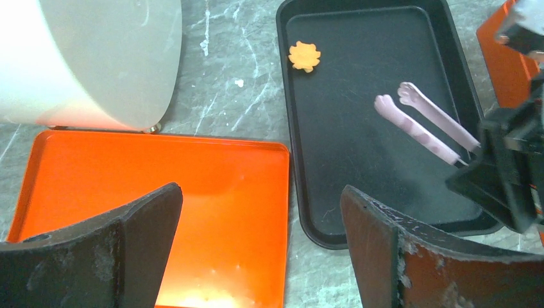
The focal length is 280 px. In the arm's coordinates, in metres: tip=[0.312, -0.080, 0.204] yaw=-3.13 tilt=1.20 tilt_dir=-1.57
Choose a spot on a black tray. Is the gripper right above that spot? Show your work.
Black tray: at (385, 57)
Spot straight below the gripper: (263, 219)
Offset right in the image ≈ 0.169 m
Offset up in the image ≈ 0.223 m
Image right, in the arm's axes = (cos(yaw), sin(yaw)) = (cos(-3.13), sin(-3.13)) = (-1.000, -0.012)
Image up, in the arm's axes = (-sin(yaw), cos(yaw)) = (0.012, -1.000)
Move = offset right × image right + offset up × image up = 0.169 × (-1.000, -0.012) + 0.223 × (0.012, -1.000) = (-0.166, -0.225) m
Goal = tip + move = (0.312, -0.080) + (-0.166, -0.225) = (0.146, -0.305) m
Length of the move = √((-0.166)² + (-0.225)²) = 0.280 m
Lined up (within 0.02 m)? 0.280 ≥ 0.02, so no
